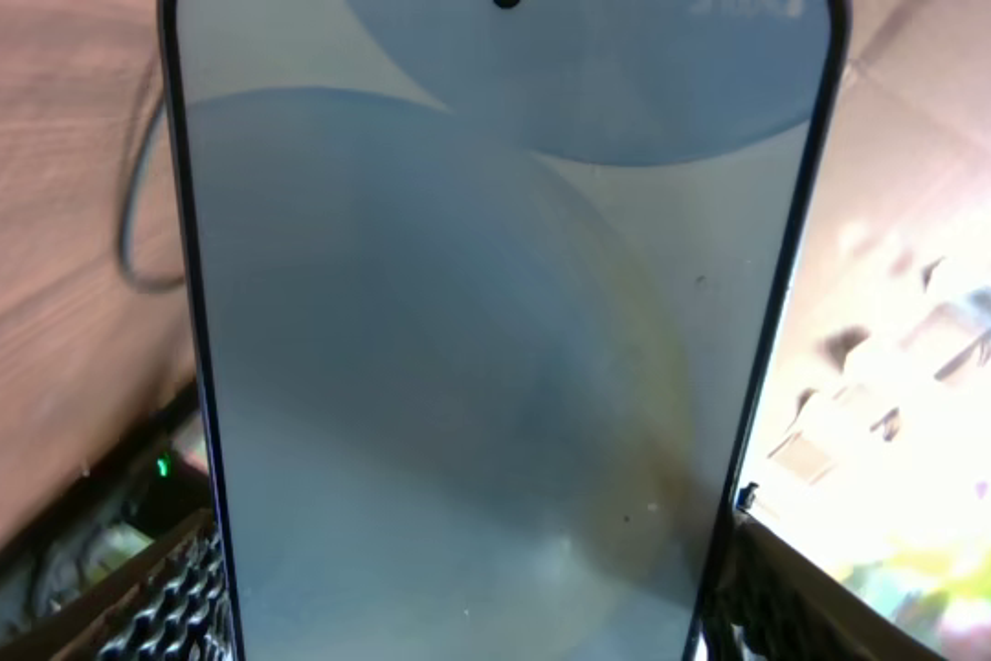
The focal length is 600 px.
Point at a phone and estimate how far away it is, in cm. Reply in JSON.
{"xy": [498, 177], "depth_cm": 7.4}
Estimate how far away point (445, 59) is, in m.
0.069
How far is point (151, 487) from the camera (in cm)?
42.7
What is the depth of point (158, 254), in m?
0.331
